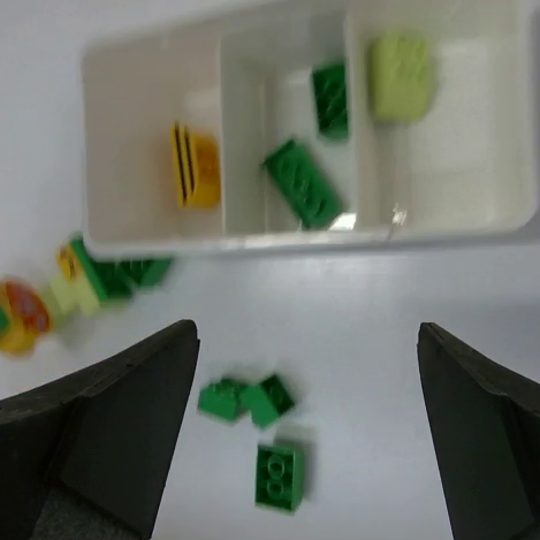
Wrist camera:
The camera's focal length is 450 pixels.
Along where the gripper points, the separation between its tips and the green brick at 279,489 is 0.4 in.
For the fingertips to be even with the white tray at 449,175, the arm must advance 6.5 in.
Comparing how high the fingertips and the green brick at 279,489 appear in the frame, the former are higher.
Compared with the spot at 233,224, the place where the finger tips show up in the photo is lower.
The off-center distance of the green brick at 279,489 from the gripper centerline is 1.1 in left.
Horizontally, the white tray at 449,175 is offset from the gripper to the right.
